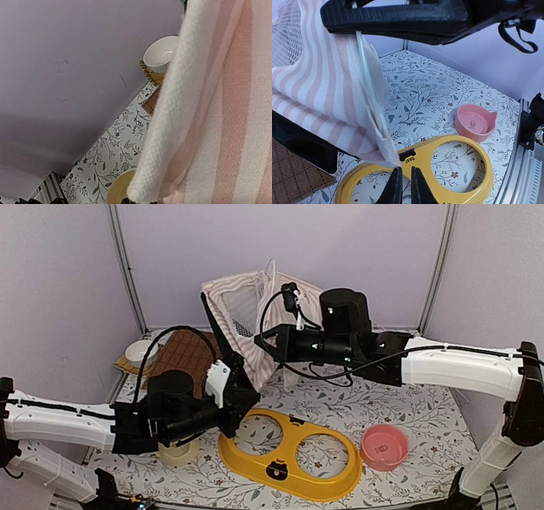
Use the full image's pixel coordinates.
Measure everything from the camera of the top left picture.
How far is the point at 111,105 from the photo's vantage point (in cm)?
73.3

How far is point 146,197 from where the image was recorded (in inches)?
3.01

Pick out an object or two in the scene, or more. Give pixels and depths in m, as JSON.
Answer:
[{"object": "striped fabric sleeve", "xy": [242, 97], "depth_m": 0.096}]

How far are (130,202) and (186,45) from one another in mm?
62

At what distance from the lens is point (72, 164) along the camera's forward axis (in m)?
0.724

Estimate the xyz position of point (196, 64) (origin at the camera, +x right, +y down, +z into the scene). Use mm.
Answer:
(19, -12, 70)

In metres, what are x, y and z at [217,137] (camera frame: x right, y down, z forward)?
(0.036, 0.016, 0.097)

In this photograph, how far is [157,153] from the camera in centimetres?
7.5

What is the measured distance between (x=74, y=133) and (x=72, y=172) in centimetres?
12.4

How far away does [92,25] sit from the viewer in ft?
2.022

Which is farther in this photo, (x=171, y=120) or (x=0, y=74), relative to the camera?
(x=0, y=74)

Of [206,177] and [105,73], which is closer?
[206,177]

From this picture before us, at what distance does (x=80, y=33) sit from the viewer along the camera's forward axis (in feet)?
1.990

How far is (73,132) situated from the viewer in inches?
27.27

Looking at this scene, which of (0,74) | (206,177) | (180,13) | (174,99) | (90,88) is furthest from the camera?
(180,13)

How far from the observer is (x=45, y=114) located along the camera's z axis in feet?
2.057

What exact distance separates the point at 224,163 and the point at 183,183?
2.2 centimetres

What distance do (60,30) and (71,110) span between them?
238 mm
